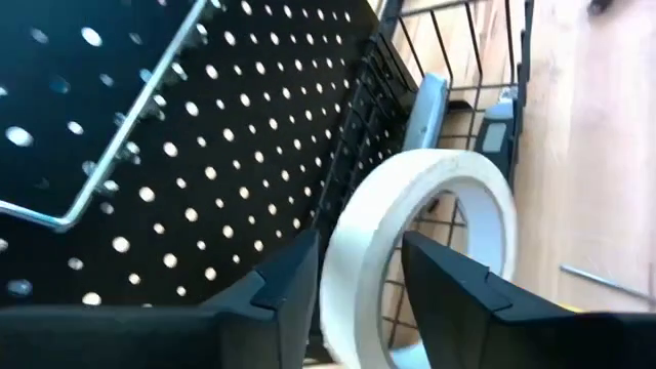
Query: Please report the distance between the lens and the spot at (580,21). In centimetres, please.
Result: 34.1 cm.
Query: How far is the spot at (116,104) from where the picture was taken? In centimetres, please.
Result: 15.0 cm.
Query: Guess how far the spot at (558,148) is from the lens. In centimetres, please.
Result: 29.7 cm.
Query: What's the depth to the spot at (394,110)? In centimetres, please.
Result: 34.7 cm.
